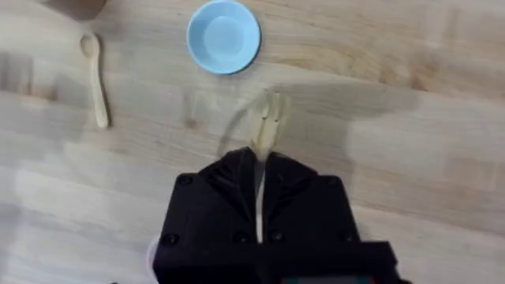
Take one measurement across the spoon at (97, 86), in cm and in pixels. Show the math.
Real size ≈ 11.1 cm
Edges: (88, 32), (104, 128)
Size in the image = √((104 - 88)² + (128 - 32)²) = 97 px
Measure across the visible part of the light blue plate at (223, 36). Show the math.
Real size ≈ 7.9 cm
Edges: (187, 37), (259, 37)
Size in the image = 259 - 187 = 72 px
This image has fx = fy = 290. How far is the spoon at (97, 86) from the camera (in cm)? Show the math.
Depth = focal length · real size / size in the image = 290 · 11.1 / 97 = 33.2 cm
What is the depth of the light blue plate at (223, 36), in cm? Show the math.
Depth = focal length · real size / size in the image = 290 · 7.9 / 72 = 31.8 cm
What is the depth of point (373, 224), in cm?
32.4
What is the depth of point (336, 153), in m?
0.320
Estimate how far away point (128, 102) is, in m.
0.332
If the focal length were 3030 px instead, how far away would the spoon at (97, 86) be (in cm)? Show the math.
Depth = focal length · real size / size in the image = 3030 · 11.1 / 97 = 346.7 cm
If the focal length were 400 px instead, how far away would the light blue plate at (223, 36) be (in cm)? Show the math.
Depth = focal length · real size / size in the image = 400 · 7.9 / 72 = 43.9 cm
